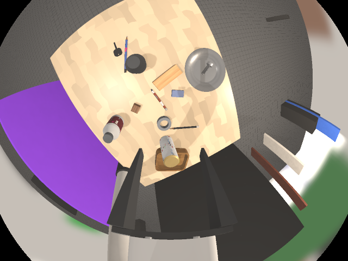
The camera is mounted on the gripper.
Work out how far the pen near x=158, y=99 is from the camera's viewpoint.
approximately 404 millimetres
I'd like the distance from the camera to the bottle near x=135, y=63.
approximately 232 millimetres
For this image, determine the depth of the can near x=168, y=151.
approximately 384 millimetres
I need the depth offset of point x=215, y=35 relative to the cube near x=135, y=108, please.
approximately 636 millimetres
